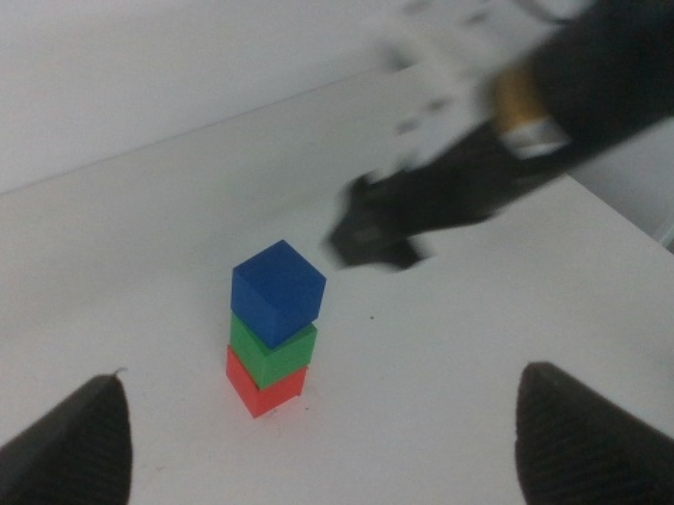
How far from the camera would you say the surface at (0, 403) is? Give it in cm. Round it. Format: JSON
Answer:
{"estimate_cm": 53}
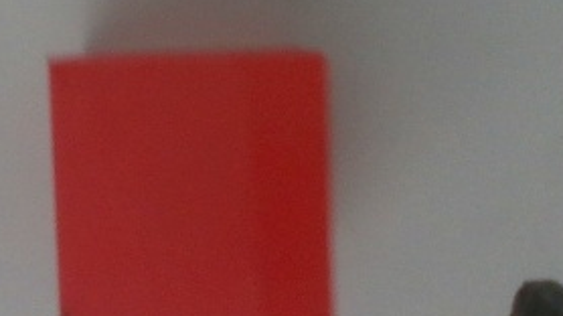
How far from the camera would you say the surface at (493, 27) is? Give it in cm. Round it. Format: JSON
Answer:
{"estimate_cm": 22}
